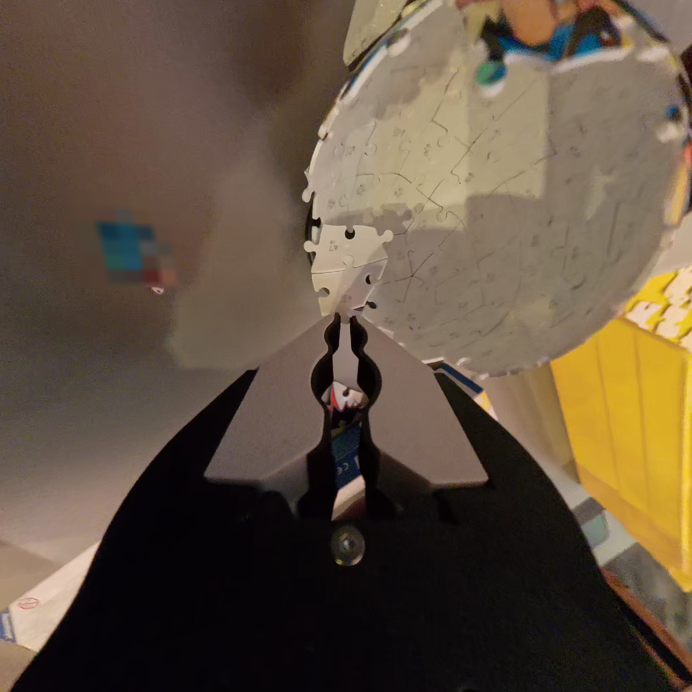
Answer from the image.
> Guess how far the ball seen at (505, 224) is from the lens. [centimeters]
Estimated at 15.1 centimeters.
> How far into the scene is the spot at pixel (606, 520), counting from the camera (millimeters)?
I'd say 389 millimeters.
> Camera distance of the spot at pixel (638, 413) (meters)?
Around 0.188 meters.
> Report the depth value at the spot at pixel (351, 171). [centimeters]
The spot at pixel (351, 171) sits about 14.6 centimeters away.
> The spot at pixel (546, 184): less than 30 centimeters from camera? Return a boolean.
true
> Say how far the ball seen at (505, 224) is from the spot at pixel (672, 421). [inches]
Estimated: 5.8 inches.
